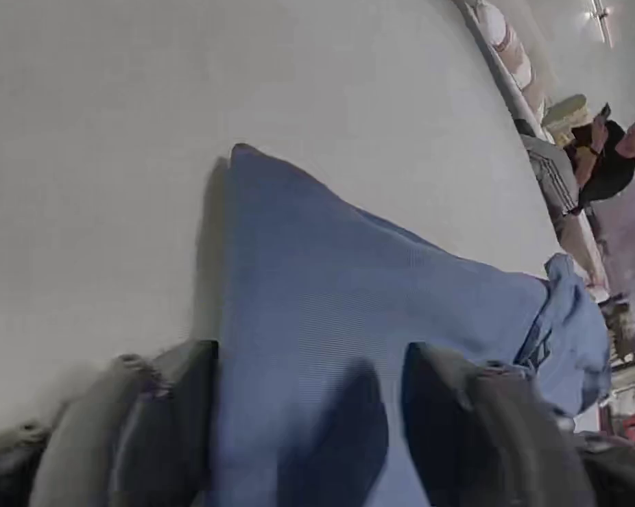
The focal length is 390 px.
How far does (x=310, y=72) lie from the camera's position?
0.771ft

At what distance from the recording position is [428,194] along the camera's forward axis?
318 millimetres

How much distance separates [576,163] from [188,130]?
201.0cm

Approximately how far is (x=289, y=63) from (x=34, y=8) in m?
0.151

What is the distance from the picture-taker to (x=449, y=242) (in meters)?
0.320

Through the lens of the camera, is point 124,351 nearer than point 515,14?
Yes

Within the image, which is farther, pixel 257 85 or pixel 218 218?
pixel 257 85

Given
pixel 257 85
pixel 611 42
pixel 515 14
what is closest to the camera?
pixel 257 85

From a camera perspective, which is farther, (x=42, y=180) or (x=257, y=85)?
(x=257, y=85)

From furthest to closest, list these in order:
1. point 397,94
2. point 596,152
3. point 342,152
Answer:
point 596,152, point 397,94, point 342,152

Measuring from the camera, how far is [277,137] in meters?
0.188

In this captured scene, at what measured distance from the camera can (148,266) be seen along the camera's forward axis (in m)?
0.120

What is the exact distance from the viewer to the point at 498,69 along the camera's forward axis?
2.102 m

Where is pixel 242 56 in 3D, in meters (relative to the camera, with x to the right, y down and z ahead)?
(-0.041, -0.103, 0.185)

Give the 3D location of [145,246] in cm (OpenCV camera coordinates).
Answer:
(-5.7, -0.1, 12.1)

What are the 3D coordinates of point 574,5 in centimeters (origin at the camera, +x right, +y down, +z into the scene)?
(243.6, -219.5, 258.7)

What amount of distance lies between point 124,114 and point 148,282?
0.063 metres

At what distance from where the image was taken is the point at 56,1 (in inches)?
4.23

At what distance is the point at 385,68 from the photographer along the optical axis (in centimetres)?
34.3

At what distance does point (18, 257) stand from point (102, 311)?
0.029m

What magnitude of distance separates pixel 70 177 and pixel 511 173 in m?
0.763

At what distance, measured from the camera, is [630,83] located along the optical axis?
11.521 ft

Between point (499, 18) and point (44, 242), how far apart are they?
10.557ft
